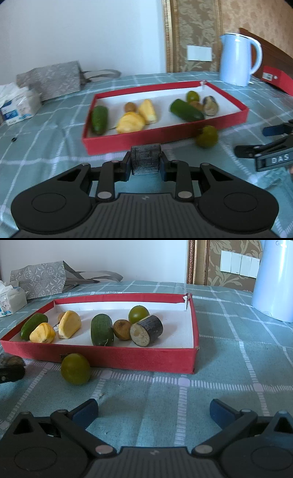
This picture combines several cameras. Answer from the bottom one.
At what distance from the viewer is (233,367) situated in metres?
0.199

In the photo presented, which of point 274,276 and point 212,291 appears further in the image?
point 212,291

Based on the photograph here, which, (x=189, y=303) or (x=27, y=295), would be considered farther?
(x=27, y=295)

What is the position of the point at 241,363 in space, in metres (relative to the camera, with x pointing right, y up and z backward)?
(0.129, -0.006, -0.204)

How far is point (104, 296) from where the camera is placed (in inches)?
13.44

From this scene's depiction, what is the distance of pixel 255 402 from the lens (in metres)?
0.151

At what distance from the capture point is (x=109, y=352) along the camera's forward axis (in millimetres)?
181

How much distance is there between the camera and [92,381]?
0.186m

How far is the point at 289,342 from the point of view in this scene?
247mm

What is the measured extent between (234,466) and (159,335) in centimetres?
20.5

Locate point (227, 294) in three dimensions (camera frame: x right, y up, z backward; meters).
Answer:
(0.250, 0.201, -0.457)

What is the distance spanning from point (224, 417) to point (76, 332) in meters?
0.259

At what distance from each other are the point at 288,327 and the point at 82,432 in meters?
0.452

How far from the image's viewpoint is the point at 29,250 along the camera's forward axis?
0.673 m

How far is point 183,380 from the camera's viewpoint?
0.184 m

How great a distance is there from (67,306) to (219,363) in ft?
1.129

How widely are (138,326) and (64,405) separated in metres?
0.133

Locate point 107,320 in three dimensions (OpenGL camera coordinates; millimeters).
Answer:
(-58, 57, -242)

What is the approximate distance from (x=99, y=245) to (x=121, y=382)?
0.766m

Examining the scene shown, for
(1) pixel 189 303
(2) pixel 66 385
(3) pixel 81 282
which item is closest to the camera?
(2) pixel 66 385

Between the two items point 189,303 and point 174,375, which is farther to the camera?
point 189,303

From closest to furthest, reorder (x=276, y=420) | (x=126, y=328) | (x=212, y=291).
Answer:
1. (x=276, y=420)
2. (x=126, y=328)
3. (x=212, y=291)

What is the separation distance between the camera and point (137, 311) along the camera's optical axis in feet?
0.864
